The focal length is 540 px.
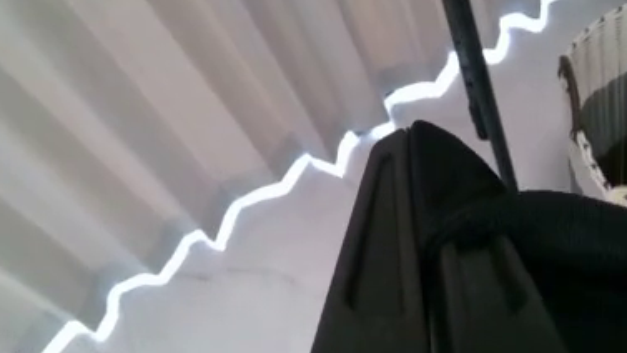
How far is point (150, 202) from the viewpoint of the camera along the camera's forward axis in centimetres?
146.5

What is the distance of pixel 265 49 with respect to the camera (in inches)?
53.04

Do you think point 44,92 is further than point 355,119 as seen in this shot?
No

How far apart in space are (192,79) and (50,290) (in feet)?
2.14

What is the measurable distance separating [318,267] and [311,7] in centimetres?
64.9

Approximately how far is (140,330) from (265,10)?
2.870ft

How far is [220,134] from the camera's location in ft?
4.76

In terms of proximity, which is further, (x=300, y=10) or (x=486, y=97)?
(x=300, y=10)

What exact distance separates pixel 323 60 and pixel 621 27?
76.3 cm

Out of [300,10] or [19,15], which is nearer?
[19,15]

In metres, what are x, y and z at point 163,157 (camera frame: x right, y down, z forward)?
(-0.375, -0.048, 1.399)

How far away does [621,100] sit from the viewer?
97.5 centimetres

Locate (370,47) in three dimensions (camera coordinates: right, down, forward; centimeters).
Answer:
(15.9, -36.5, 151.8)

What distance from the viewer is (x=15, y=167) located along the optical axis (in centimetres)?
124.8

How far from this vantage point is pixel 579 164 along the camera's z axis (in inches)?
29.22

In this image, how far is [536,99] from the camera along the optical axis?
143.5 cm

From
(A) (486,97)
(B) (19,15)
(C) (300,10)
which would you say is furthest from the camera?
(C) (300,10)

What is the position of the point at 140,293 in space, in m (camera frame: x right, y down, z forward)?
(-0.472, 0.321, 1.537)

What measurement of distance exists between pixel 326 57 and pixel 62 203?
0.75m

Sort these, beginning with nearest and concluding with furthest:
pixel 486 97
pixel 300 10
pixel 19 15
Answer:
pixel 486 97
pixel 19 15
pixel 300 10

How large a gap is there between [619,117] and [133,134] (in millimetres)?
1070

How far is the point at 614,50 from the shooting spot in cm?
90.7

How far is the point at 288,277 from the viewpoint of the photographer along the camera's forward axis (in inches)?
54.53
